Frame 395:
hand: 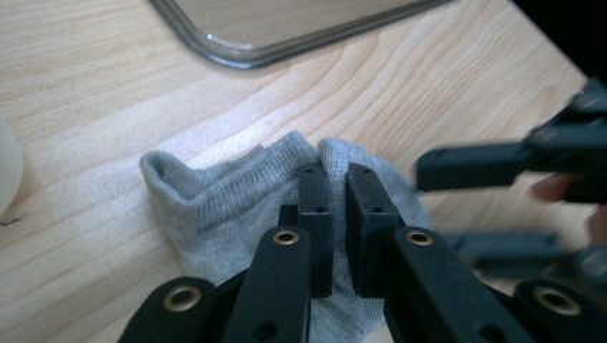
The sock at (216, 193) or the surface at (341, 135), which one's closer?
the sock at (216, 193)
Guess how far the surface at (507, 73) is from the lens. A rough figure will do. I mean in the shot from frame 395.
27 centimeters
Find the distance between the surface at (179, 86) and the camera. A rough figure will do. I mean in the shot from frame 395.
13 centimeters
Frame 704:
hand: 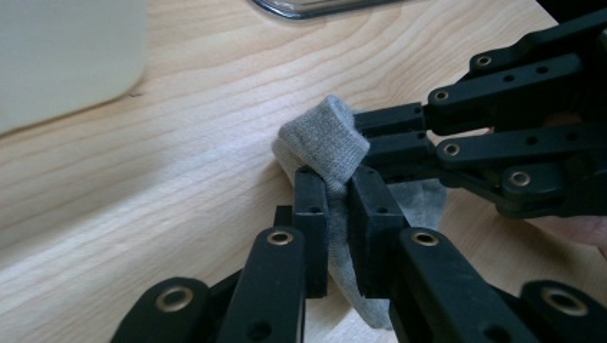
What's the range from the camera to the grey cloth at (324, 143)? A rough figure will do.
10 centimeters
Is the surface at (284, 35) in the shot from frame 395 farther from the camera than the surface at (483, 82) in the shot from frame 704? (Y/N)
Y
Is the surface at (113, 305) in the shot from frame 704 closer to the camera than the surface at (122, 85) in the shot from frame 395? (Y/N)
Y
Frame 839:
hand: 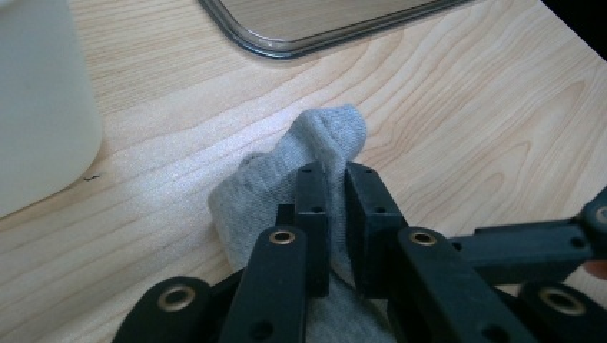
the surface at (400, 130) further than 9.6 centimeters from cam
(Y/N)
Y
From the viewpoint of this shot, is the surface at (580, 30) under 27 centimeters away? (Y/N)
N
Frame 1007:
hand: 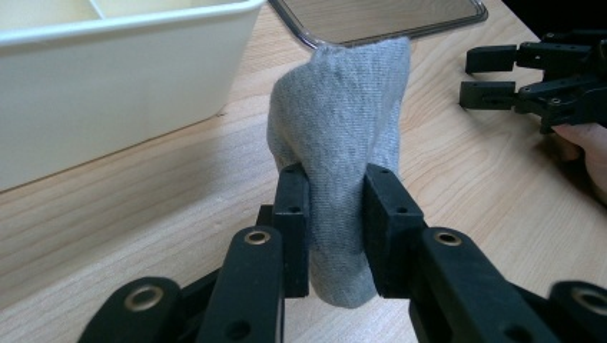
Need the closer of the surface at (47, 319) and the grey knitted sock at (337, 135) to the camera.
the grey knitted sock at (337, 135)
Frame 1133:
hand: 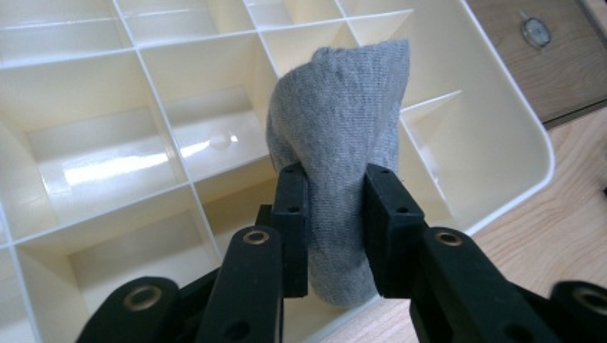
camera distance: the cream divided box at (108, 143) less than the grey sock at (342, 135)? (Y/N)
N
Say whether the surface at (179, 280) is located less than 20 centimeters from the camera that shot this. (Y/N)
Y
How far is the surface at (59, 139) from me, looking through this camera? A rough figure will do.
15 centimeters
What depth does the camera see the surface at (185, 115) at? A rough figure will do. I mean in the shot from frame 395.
13 centimeters
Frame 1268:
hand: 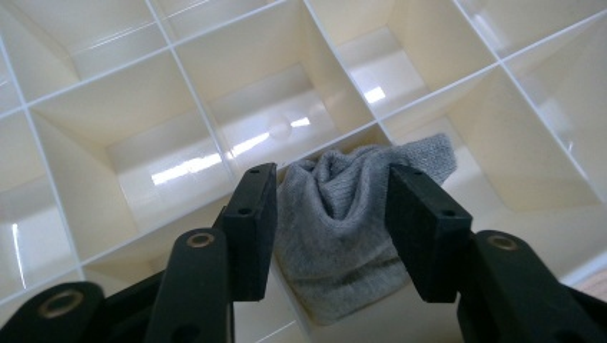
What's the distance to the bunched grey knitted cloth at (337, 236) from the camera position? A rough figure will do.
10 centimeters
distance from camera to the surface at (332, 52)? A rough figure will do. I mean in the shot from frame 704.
19 centimeters
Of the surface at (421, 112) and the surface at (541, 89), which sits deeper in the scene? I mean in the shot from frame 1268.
the surface at (541, 89)
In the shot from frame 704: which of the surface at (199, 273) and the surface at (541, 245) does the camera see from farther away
the surface at (541, 245)
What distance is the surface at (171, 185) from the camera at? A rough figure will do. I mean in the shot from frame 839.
12 centimeters
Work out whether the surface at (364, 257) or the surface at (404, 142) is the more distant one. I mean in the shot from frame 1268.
the surface at (404, 142)
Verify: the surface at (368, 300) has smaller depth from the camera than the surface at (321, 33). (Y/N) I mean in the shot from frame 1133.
Y
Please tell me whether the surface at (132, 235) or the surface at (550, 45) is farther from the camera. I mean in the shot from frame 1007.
the surface at (550, 45)
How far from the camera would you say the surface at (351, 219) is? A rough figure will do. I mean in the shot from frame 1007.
9 centimeters
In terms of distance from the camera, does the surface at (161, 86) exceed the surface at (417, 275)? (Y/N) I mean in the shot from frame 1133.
Y
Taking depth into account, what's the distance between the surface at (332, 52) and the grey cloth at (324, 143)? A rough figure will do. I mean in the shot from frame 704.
12 centimeters
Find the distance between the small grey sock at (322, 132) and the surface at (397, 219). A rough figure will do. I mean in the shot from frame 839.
3 centimeters
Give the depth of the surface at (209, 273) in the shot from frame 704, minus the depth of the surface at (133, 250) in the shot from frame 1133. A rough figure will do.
-3 centimeters
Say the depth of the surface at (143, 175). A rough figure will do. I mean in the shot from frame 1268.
15 centimeters
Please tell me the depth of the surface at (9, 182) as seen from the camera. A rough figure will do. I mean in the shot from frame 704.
10 centimeters
